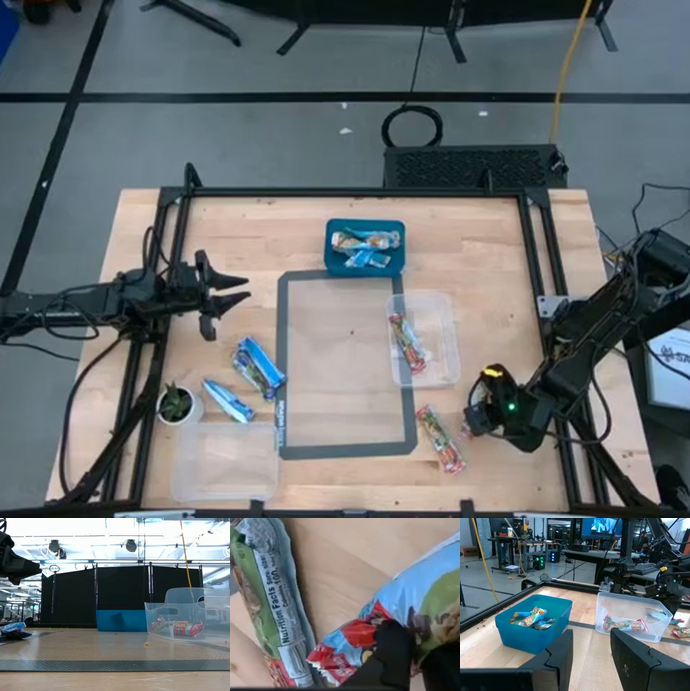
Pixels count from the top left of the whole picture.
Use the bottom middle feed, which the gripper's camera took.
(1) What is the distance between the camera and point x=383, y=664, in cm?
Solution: 7.0 cm
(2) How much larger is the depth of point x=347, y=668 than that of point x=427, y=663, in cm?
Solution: 3.4 cm
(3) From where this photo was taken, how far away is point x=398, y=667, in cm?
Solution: 6.7 cm
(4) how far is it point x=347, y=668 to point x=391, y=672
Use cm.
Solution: 5.3 cm
